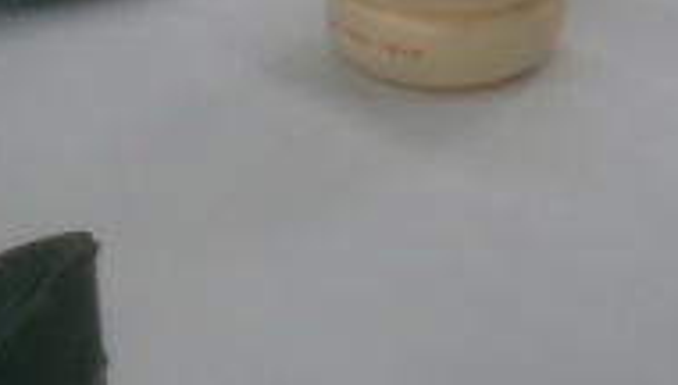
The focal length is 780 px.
Q: In this picture, how far from the camera is the spot at 401,333?
A: 213 mm
Q: Give the 3D distance separating the spot at 565,379 and the spot at 8,33.
A: 318 mm
Q: Is the spot at 565,379 nearer to the camera than the spot at 8,33, or the other way round?
A: the spot at 565,379
Q: Find the distance between the spot at 444,326 and the camera.
A: 215 mm
